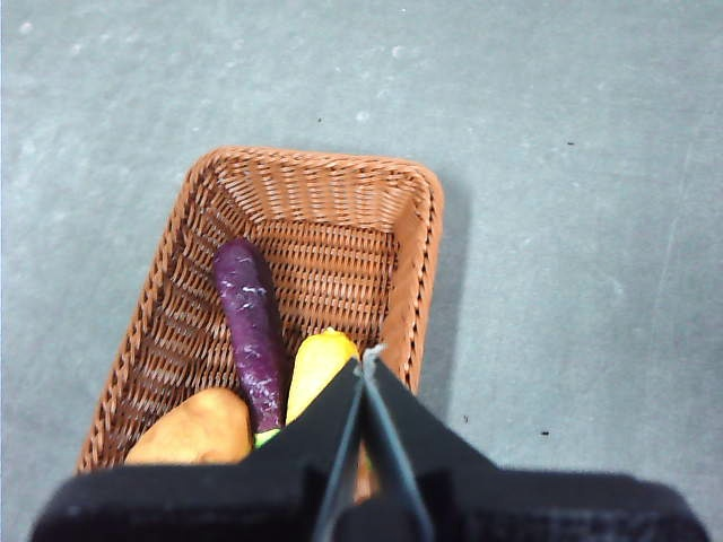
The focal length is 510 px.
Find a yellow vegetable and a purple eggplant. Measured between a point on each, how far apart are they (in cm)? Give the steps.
Yellow vegetable: at (322, 355), depth: about 32.7 cm
Purple eggplant: at (242, 273), depth: about 35.0 cm
Gap in the image plane: about 7.7 cm
Depth gap = 35.0 - 32.7 = 2.3 cm
Distance = sqrt(gap in the image plane^2 + depth gap^2) = sqrt(7.7^2 + 2.3^2) = 8.0 cm
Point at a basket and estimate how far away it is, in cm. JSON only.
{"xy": [345, 228], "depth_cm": 41.6}
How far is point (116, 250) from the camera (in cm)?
43.7
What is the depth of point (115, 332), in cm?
40.7
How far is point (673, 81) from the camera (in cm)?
45.4
